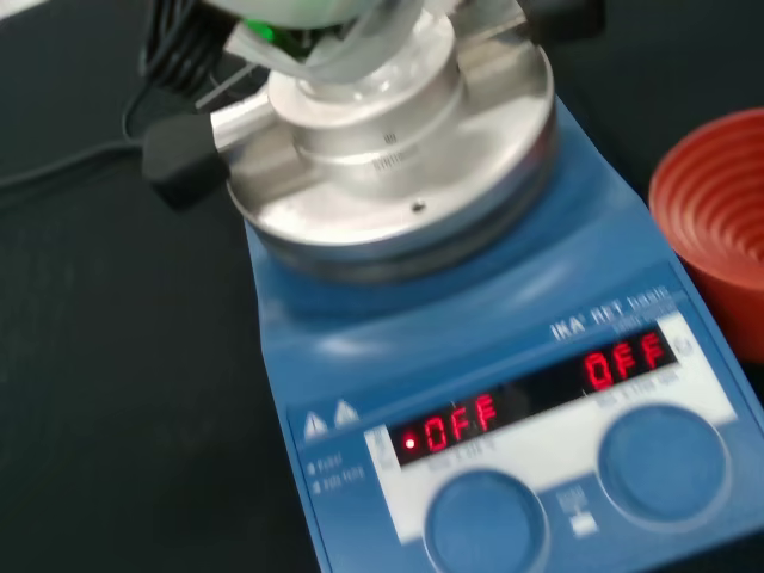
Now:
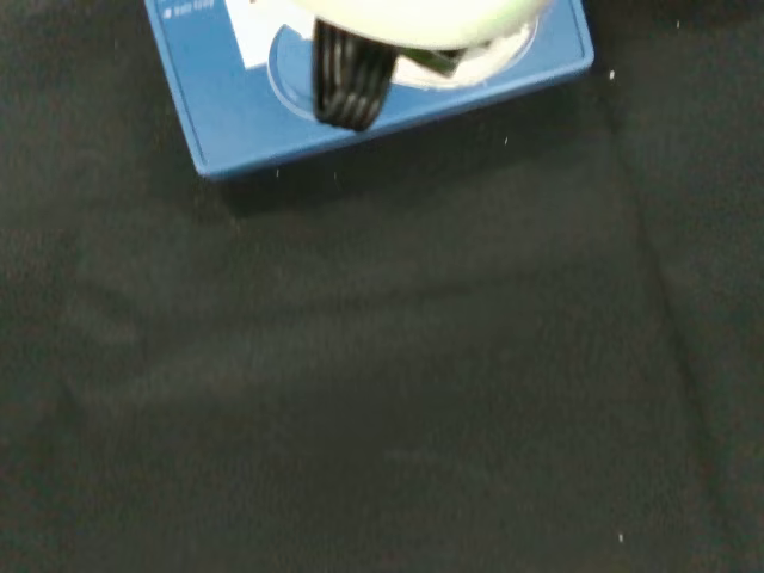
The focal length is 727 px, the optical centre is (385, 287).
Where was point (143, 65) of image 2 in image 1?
[272, 528]
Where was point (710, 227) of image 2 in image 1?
out of view
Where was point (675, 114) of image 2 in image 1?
out of view
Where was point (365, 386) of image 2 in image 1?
out of view
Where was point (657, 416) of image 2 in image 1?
out of view
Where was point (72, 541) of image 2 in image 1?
out of view
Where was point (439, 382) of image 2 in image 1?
out of view
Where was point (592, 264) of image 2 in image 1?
out of view
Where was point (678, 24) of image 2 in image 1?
out of view
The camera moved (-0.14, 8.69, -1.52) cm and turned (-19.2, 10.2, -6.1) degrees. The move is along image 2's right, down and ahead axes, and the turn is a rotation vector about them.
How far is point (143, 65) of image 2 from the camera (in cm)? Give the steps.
In image 1: (272, 528)
Lens distortion: small
Without the rotation = (272, 528) rotated by (19.2, -10.2, 6.1) degrees = (130, 261)
Shift in y = 261 - 65 = 196 px
Pixels from centre = 261 - 287 = -26 px
Depth = (focal length × move down - pixels from centre × move ahead) / shift = (727 × 8.69 - (-26) × (-1.52)) / 196 = (6317.63 - 39.52) / 196 = 6278.11 / 196 = 32.0 cm
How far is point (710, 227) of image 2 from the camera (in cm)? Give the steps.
In image 1: out of view, so can't triangulate
Depth by eye ≈ 28.5 cm
